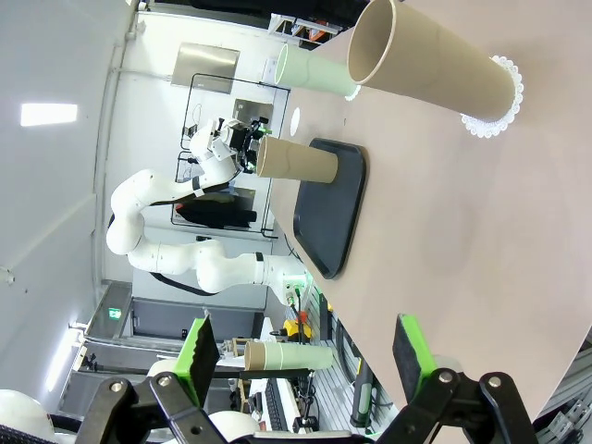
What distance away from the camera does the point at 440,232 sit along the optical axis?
37.3 centimetres

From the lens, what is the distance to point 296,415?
0.982 meters

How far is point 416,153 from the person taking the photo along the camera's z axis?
1.416 ft

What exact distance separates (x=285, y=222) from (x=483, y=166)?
2.480ft

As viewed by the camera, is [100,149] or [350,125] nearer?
[350,125]

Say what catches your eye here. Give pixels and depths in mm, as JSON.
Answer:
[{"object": "taupe cup", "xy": [435, 69], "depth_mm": 235}]

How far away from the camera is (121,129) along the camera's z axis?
12.487 feet

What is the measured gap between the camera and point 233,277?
1127 millimetres

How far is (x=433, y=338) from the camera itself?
36.0 cm

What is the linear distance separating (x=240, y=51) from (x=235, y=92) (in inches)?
21.92

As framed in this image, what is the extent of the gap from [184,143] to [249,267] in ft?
11.266

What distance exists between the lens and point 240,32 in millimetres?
3776

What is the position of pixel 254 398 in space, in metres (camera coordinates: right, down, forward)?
(-0.207, 0.830, 1.516)

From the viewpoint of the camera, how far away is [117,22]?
292.6cm

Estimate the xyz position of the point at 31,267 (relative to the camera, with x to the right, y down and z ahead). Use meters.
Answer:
(-2.341, 0.321, 2.285)

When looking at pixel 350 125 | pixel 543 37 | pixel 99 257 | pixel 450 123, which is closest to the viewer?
pixel 543 37

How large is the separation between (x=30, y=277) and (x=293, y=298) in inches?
101.72

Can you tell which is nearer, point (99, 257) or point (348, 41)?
point (348, 41)
